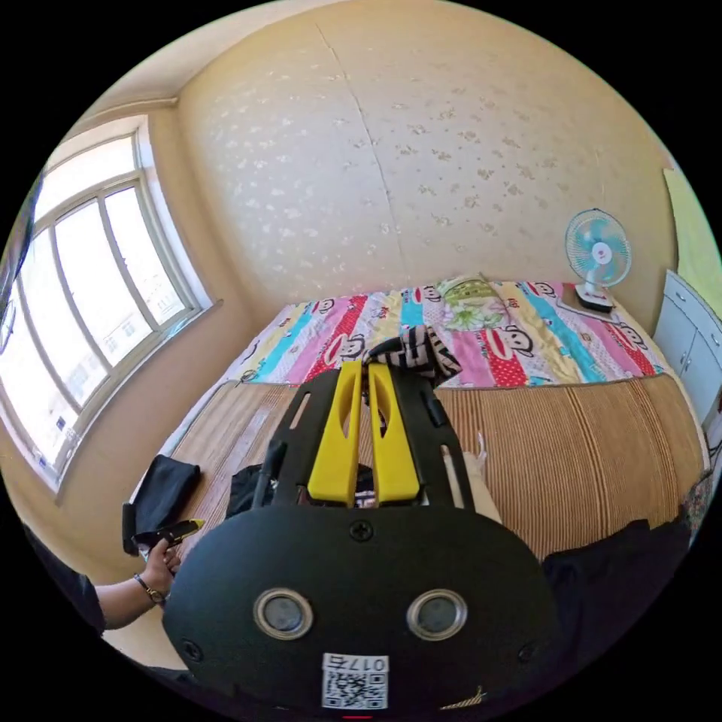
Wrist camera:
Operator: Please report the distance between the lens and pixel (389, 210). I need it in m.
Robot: 1.124 metres
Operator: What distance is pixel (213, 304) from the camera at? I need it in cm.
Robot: 160.0 centimetres
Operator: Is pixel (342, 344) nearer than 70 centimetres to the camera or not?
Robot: no
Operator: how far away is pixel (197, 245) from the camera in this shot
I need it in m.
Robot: 1.375 metres
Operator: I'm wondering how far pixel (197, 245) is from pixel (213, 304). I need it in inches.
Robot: 23.3 inches
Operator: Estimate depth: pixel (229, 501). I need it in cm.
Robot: 56.7 centimetres
